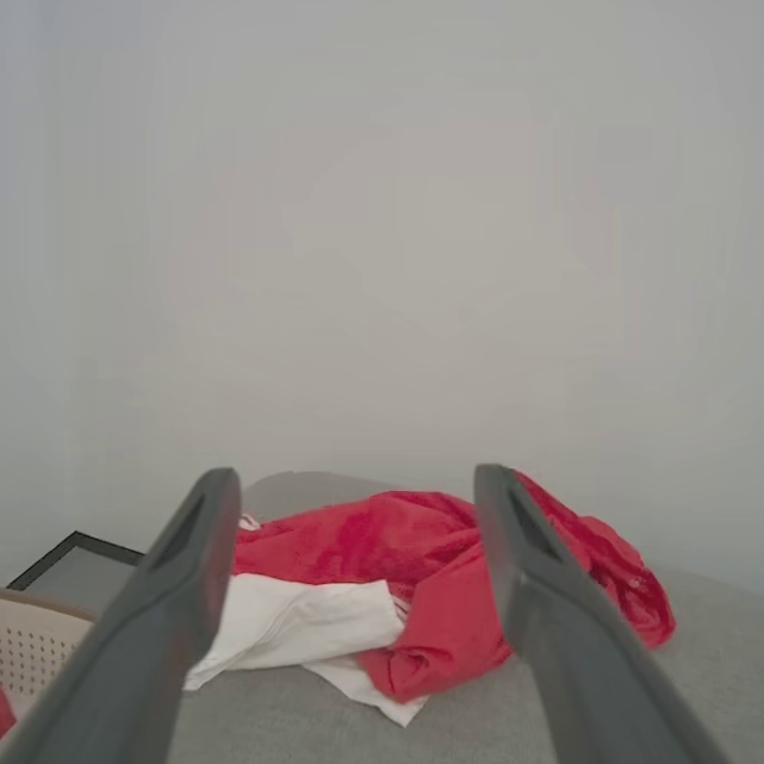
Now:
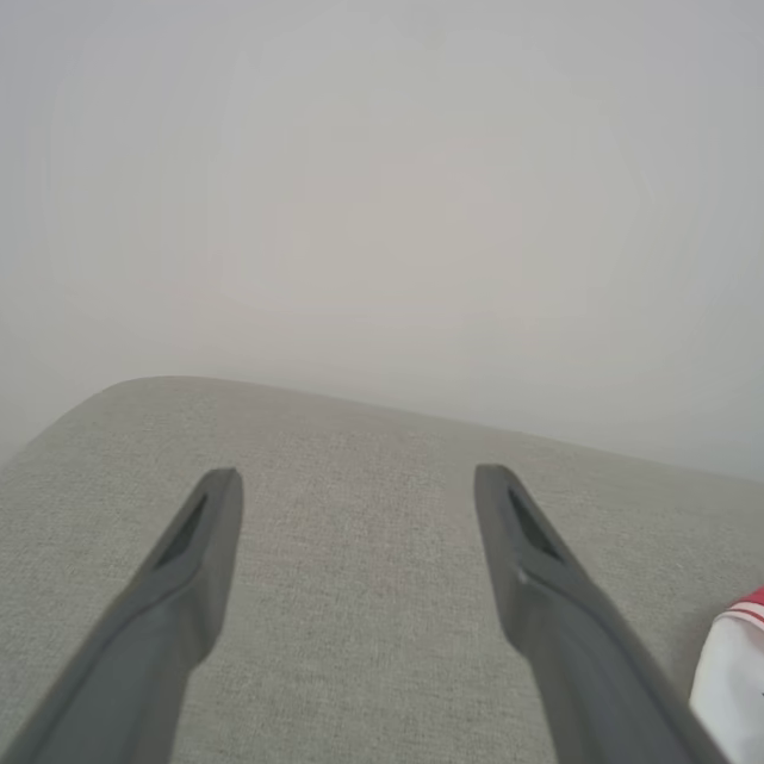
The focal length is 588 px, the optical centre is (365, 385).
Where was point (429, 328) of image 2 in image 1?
[567, 440]
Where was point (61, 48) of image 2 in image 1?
[240, 167]
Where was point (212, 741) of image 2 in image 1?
out of view
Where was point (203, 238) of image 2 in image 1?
[351, 340]
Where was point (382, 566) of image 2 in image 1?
[532, 738]
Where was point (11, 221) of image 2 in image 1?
[179, 312]
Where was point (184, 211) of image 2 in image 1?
[336, 315]
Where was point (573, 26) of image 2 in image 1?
[748, 161]
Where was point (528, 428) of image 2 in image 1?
[664, 548]
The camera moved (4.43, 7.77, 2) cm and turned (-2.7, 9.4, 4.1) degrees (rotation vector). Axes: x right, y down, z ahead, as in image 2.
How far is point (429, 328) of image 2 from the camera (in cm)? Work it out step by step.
Same point in image 1: (567, 440)
Lens distortion: small
Corrected for the turn = (567, 440) rotated by (2.7, -9.4, -4.1) degrees = (466, 400)
Shift in y = 400 - 328 = 72 px
Pixels from centre = 400 - 385 = 15 px
Depth = (focal length · move down - pixels from centre · move ahead) / shift = (588 · 7.77 - 15 · 2) / 72 = (4568.76 - 30) / 72 = 4538.76 / 72 = 63.0 cm
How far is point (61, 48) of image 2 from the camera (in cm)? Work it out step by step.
Same point in image 1: (240, 167)
Lens distortion: too large to triangulate
Estimated depth ≈ 53.5 cm
